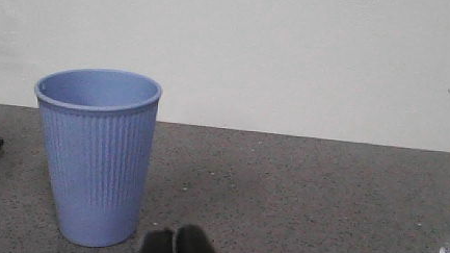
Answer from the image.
Q1. Camera distance of the light blue ribbed cup?
A1. approx. 29.5 cm

Q2. What would you say the width of the light blue ribbed cup is?
A2. approx. 6.5 cm

Q3. Need the light blue ribbed cup's length.
A3. approx. 12.6 cm

